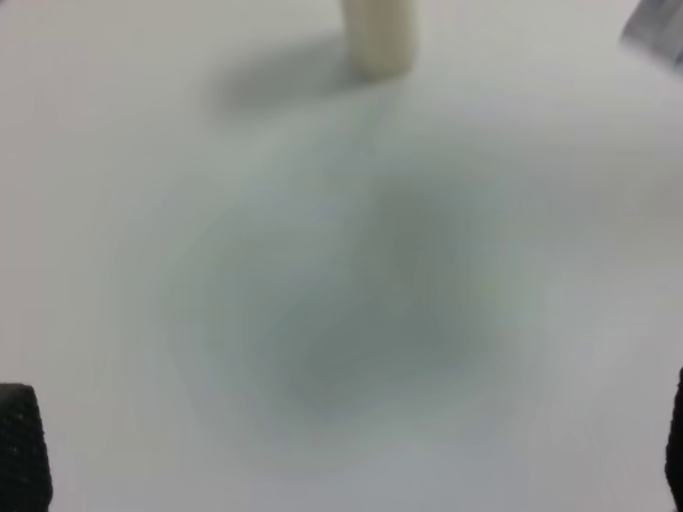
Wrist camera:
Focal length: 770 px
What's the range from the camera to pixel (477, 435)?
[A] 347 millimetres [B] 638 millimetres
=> [A] 347 millimetres
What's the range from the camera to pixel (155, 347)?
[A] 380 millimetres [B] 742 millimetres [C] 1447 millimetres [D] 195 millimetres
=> [A] 380 millimetres
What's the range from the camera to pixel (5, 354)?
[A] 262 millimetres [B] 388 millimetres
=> [B] 388 millimetres
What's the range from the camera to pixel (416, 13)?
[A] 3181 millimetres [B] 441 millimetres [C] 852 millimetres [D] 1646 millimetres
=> [B] 441 millimetres
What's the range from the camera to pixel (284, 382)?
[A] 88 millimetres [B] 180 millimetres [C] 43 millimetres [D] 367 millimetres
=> [D] 367 millimetres
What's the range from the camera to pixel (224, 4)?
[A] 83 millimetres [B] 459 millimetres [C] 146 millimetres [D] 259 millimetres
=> [B] 459 millimetres
